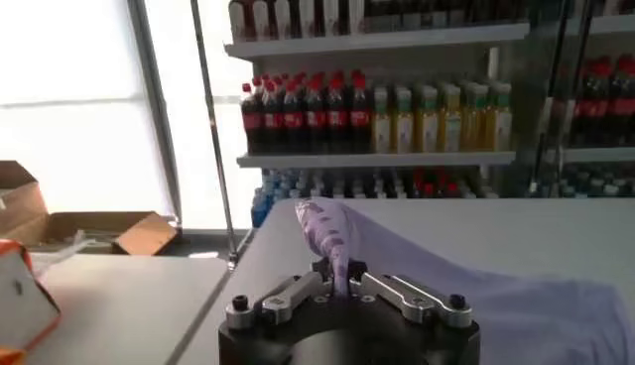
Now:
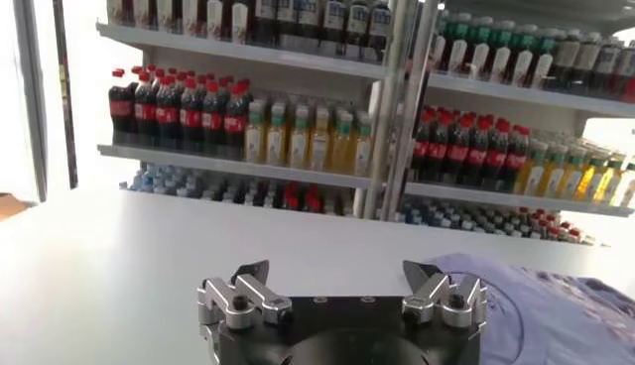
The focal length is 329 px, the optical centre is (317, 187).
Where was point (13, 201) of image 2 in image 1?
[157, 217]
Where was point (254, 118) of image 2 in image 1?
[381, 108]
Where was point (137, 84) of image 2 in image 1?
[263, 95]
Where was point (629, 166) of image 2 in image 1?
out of view
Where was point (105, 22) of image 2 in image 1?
[231, 42]
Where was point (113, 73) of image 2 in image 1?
[244, 89]
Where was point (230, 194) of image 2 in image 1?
[359, 189]
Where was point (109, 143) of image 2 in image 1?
[245, 155]
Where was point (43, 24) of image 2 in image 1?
[160, 58]
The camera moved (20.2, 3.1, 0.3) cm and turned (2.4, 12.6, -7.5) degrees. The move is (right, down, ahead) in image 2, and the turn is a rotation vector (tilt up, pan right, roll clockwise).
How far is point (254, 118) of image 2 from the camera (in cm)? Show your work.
Same point in image 1: (381, 108)
Lens distortion: small
Without the rotation = (381, 108) rotated by (-2.4, -12.6, 7.5) degrees = (316, 128)
Disparity in x = 316 - 254 = 62 px
Pixels from centre = 316 - 317 = -1 px
Depth = (focal length * move right - pixels from centre * move ahead) / disparity = (329 * 20.2 - (-1) * 0.3) / 62 = (6645.8 - (-0.3)) / 62 = 6646.1 / 62 = 107.2 cm
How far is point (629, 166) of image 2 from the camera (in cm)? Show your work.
Same point in image 1: out of view, so can't triangulate
Estimated depth ~ 115.8 cm
